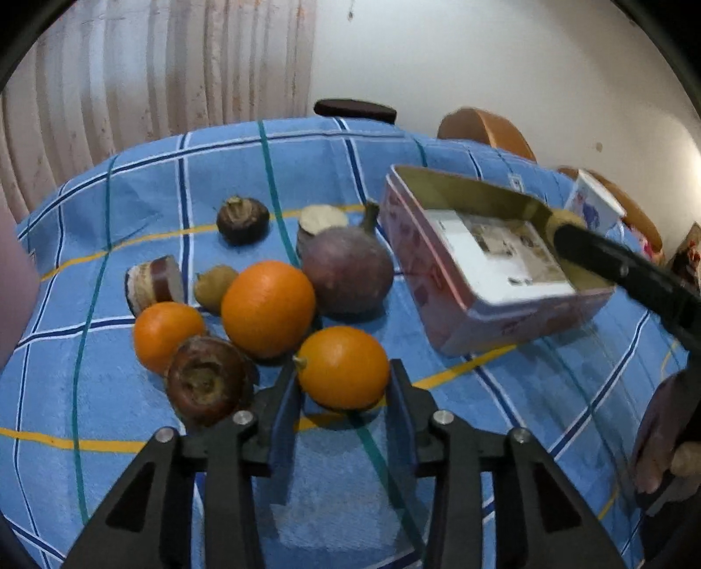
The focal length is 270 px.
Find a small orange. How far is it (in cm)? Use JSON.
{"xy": [343, 367], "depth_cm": 9.5}
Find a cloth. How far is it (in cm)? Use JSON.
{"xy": [132, 184], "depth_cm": 16.5}
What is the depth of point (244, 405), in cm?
10.4
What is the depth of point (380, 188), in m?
0.236
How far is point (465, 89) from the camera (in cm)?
157.0
